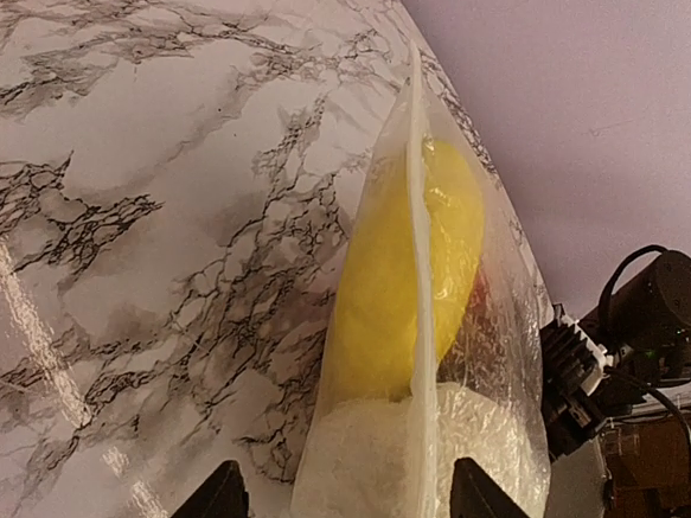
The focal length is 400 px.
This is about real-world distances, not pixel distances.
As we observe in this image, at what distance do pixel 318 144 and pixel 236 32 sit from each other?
0.117 metres

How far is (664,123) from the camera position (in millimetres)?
468

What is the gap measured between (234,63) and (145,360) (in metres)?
0.219

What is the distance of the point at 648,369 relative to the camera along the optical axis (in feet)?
0.822

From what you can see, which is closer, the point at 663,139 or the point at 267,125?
the point at 267,125

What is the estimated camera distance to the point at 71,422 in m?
0.136

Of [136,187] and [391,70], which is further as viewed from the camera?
[391,70]

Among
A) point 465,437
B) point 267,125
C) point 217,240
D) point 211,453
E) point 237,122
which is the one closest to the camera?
point 465,437

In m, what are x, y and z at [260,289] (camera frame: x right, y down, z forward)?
(-0.050, 0.018, 0.232)

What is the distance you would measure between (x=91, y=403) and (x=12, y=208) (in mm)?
98

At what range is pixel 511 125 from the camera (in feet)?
2.017

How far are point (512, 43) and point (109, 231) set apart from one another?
0.647 meters

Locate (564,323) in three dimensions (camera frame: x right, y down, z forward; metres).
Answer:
(0.116, 0.033, 0.189)

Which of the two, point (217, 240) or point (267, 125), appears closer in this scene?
point (217, 240)

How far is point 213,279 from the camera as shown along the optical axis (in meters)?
0.211

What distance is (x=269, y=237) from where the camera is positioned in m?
0.248

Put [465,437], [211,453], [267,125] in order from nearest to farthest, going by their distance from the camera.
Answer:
[465,437] < [211,453] < [267,125]

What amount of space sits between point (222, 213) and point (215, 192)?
1.4 centimetres

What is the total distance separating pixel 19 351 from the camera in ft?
0.422

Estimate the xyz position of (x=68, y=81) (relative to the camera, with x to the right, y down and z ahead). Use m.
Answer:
(-0.156, -0.102, 0.174)

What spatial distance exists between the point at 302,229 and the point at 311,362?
89 millimetres

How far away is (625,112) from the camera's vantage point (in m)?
0.499

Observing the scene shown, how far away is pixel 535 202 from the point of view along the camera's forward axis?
64.1 cm
